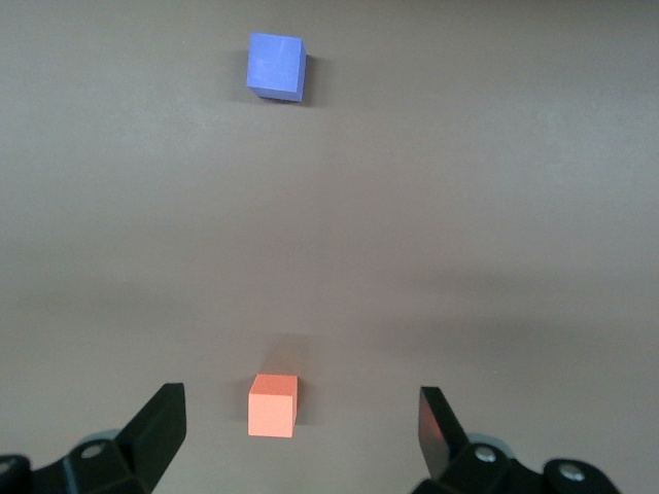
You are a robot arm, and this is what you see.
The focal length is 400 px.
The distance from the camera to the purple block @ [277, 67] is 17.8 inches.
The vector from the orange block @ [272, 404] to the purple block @ [277, 67] has a length of 16.6 inches.
Looking through the camera, the surface at [391, 126] is about 20.6 inches away.
From the look of it, the surface at [84, 114] is 20.6 inches from the camera.
The distance from the camera to the orange block @ [272, 404] is 20.9 inches.
The estimated depth of the surface at [159, 266] from the camera is 21.9 inches.
